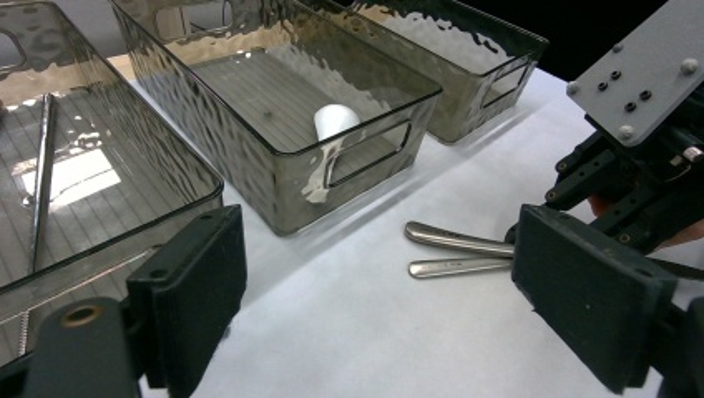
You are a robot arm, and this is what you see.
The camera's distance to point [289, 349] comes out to 20.2cm.
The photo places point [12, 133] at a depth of 28.2cm.
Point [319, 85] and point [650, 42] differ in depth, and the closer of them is point [650, 42].
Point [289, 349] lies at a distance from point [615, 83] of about 22.5cm.
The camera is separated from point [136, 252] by 15.8cm.
